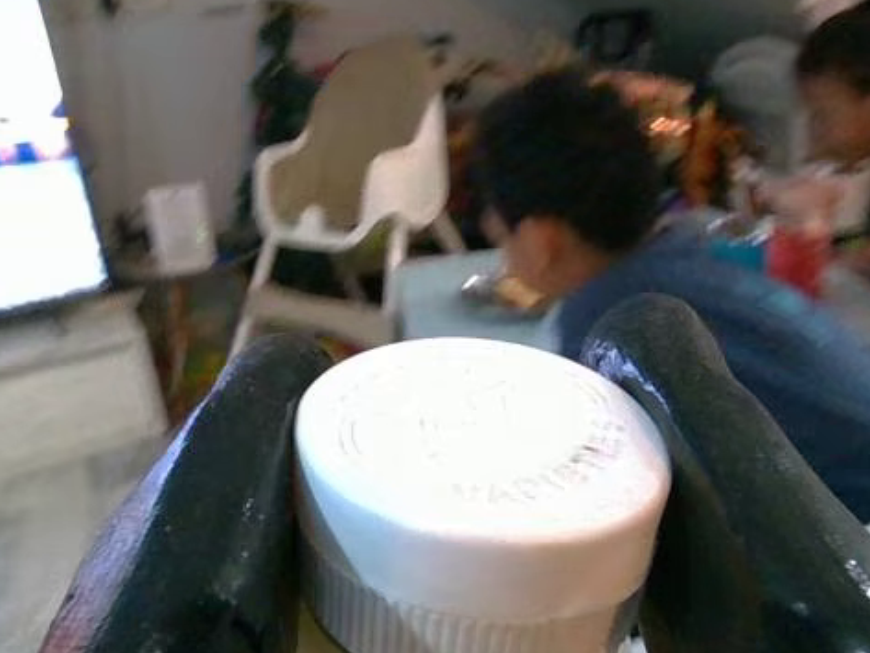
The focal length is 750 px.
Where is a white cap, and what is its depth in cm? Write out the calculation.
Pixel: (486, 482)
Opposite edges: (300, 518), (659, 518)
Size in pixels = 659 − 300 = 359 px
Real size ≈ 3.1 cm
Depth = focal length × real size / size in pixels = 750 × 3.1 / 359 = 6.5 cm
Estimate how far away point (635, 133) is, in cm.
73.2
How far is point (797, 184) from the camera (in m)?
1.030
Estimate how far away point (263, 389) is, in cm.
7.7
